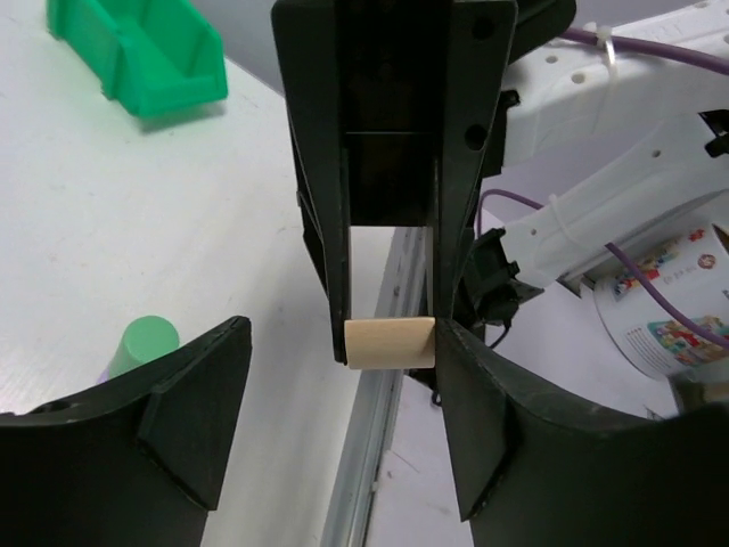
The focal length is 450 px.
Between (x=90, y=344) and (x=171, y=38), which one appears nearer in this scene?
(x=90, y=344)

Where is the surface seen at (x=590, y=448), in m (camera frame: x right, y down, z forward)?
(0.026, 0.019, 0.049)

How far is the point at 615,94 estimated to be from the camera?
0.273 m

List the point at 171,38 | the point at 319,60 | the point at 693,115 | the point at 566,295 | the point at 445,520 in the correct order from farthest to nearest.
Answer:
the point at 566,295 > the point at 171,38 > the point at 445,520 > the point at 693,115 > the point at 319,60

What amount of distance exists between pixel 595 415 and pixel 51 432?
0.248ft

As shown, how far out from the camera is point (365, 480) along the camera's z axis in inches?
16.31

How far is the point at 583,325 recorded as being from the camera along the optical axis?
0.786 metres

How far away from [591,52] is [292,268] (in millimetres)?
336

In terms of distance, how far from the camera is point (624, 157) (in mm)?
385

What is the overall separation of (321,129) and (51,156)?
37.5 centimetres

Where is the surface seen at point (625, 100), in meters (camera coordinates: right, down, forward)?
(0.170, -0.111, 0.279)

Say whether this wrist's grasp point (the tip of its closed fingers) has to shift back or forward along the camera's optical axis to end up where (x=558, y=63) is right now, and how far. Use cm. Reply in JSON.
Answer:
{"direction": "forward", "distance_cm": 12.1}

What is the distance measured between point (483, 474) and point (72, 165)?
460 mm

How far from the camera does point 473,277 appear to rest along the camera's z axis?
493 millimetres

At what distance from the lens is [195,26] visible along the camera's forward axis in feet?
1.669

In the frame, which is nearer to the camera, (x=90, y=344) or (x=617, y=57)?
(x=617, y=57)

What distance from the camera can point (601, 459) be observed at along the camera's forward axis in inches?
1.90

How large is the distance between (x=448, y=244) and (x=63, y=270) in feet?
1.125

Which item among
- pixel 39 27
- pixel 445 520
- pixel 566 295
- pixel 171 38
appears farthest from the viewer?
pixel 566 295

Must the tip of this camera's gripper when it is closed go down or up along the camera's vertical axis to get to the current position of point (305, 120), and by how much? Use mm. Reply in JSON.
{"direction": "up", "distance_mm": 70}

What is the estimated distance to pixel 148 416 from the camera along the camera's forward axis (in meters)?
0.078

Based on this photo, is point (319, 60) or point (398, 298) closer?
point (319, 60)

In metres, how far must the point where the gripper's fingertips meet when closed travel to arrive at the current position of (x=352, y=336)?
0.005

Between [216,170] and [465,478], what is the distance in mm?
474

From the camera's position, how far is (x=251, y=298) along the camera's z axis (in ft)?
1.472

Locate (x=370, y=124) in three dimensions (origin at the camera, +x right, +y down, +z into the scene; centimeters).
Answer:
(0.6, -6.0, 17.6)

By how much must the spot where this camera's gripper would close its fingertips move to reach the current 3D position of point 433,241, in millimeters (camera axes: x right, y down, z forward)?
(32, -30, 7)
